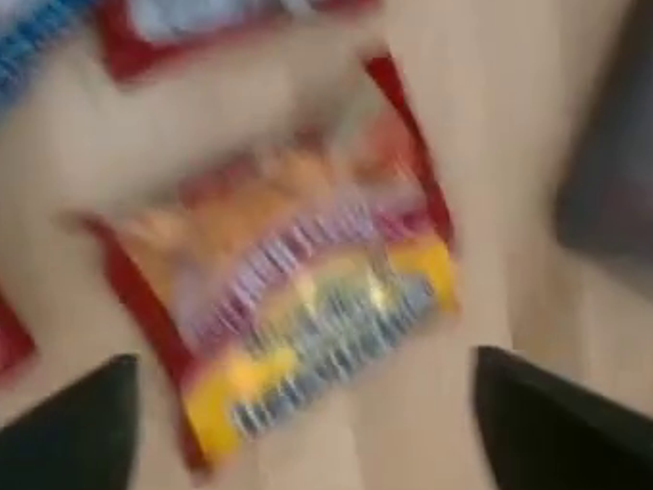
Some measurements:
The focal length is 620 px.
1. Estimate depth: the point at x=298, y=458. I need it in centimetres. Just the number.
25.0
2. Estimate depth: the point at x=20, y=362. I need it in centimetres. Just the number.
18.8
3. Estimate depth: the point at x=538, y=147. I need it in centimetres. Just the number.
29.2
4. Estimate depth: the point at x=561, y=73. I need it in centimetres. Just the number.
29.4
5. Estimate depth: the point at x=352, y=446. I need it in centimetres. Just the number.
26.2
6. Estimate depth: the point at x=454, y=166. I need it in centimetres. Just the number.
27.2
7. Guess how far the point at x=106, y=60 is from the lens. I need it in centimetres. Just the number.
20.1
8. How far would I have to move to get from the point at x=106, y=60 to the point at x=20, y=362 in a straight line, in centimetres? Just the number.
10.3
